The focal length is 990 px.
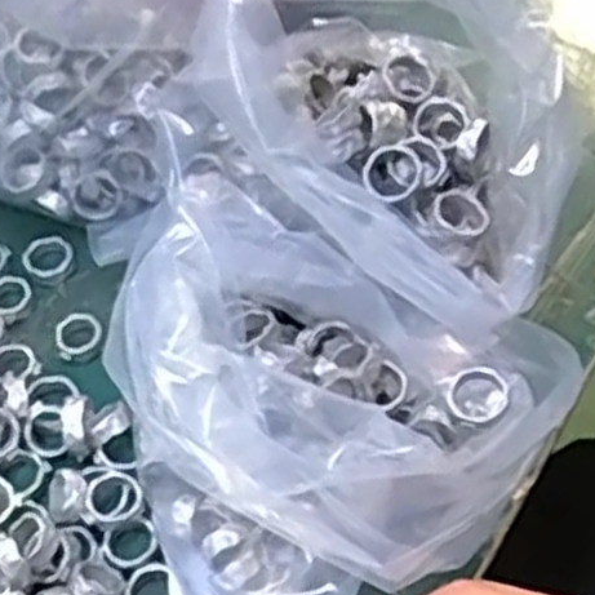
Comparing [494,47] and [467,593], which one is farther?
[494,47]

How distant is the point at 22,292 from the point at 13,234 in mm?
38

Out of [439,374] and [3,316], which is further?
[3,316]

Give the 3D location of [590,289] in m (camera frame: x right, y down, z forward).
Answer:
(0.123, -0.003, 0.428)

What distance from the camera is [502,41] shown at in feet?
1.257

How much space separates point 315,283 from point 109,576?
0.131 metres

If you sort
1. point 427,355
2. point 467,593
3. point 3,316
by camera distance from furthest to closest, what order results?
point 3,316 > point 427,355 > point 467,593

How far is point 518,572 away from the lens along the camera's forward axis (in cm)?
62.6

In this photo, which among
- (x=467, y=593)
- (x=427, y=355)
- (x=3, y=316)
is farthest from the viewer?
(x=3, y=316)

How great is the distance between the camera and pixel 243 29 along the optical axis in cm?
35.5

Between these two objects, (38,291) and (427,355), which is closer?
(427,355)

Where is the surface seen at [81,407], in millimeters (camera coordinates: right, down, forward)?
(-83, 42, 375)

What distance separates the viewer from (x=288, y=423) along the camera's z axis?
0.345 meters

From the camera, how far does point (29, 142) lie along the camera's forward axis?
17.30 inches

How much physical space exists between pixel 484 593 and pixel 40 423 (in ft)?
0.625

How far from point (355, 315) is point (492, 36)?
0.116 meters

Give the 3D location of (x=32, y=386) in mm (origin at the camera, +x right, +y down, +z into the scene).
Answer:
(-108, 36, 399)

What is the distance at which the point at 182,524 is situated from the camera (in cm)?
35.0

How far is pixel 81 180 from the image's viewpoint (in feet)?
1.463

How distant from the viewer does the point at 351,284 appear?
36.4cm

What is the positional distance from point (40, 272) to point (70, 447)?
95 millimetres

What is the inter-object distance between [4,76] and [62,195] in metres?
0.058

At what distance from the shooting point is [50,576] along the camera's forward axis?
34.6cm
